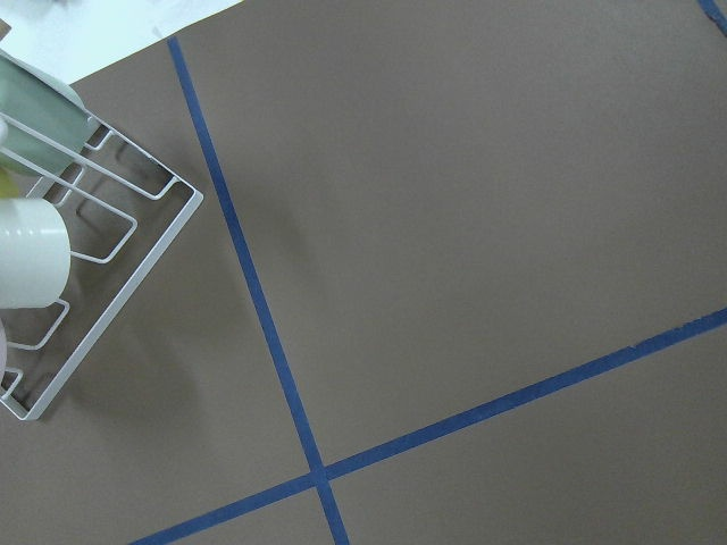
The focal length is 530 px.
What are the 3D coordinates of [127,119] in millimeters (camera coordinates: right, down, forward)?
(-211, -139, 471)

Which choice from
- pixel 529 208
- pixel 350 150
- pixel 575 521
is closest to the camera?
pixel 575 521

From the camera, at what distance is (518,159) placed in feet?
1.31

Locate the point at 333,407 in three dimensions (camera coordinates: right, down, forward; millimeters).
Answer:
(-23, 97, 390)

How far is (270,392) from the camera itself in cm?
40.0

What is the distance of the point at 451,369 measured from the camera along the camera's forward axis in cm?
38.0

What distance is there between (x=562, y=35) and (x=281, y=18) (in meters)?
0.24

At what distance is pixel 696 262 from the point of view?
364 millimetres

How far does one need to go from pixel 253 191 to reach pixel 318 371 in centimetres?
15.7

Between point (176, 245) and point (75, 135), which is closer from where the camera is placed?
point (75, 135)

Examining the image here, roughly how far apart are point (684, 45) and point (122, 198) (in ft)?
1.53

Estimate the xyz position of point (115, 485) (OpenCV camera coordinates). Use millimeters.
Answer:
(-193, 163, 408)

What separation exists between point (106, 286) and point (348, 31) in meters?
0.30

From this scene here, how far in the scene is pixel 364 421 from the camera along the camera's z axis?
384 mm

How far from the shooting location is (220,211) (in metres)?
0.44

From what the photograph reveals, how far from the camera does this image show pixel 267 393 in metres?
0.40

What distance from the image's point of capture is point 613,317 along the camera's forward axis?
36.7 cm

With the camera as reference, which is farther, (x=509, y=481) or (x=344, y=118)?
(x=344, y=118)

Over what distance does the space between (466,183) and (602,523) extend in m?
0.25

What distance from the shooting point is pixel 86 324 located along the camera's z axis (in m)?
0.44

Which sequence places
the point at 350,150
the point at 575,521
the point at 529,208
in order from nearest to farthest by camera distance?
the point at 575,521, the point at 529,208, the point at 350,150

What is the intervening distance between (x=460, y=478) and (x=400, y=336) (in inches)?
4.18
